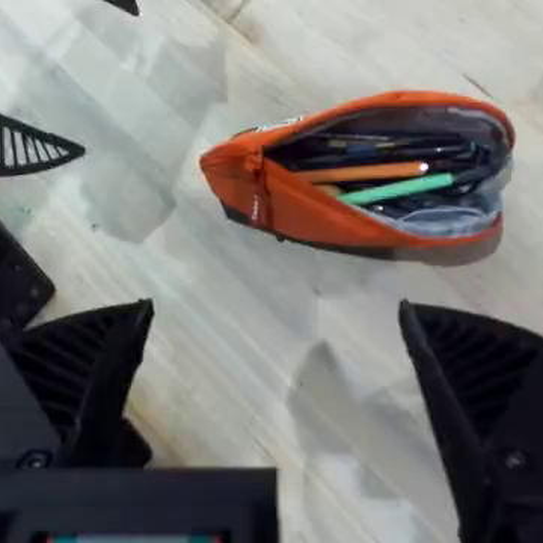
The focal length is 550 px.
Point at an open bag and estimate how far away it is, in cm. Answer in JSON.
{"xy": [308, 190], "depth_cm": 37.8}
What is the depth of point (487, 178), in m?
0.399
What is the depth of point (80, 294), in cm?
51.4
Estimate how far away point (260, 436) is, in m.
0.457
